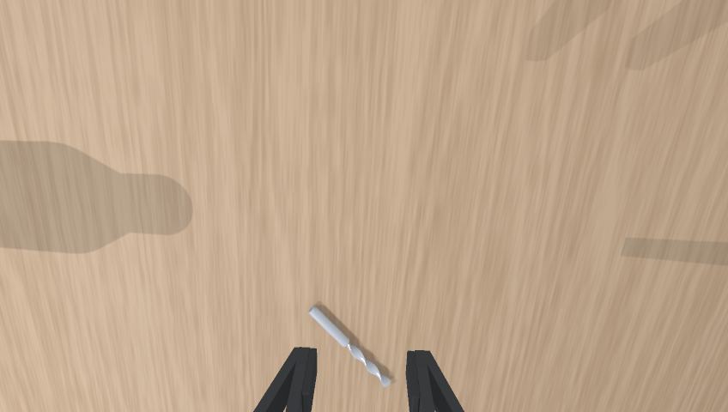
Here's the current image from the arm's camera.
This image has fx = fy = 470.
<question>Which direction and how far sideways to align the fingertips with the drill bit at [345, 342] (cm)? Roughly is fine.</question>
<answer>1 cm to the left.</answer>
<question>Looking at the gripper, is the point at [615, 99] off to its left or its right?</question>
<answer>Right.</answer>
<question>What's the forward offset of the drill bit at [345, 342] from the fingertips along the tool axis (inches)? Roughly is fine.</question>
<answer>4 in.</answer>
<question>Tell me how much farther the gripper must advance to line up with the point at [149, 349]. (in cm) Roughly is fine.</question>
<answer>11 cm.</answer>
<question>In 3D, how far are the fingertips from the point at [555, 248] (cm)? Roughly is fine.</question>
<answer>14 cm.</answer>
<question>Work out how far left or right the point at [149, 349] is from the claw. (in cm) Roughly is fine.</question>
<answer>13 cm to the left.</answer>
